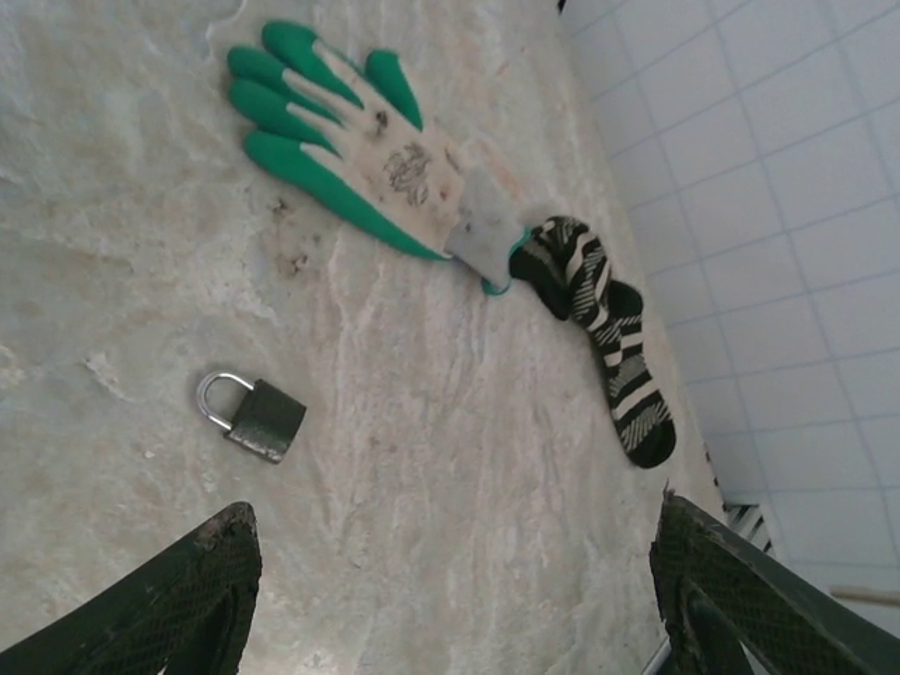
Which side is the sock seen at x=564, y=263 on compared to the small padlock seen at x=267, y=421 in the image, right or left?

Right.

On screen, must the glove seen at x=345, y=134 move down or up to reach the sock seen at x=564, y=263?

Down.

Is the small padlock seen at x=267, y=421 narrow enough to fit in a gripper that opens to 6.9 centimetres?

Yep.

Toward the sock seen at x=564, y=263: does the small padlock seen at x=267, y=421 go closer to the camera or farther from the camera?

Farther.

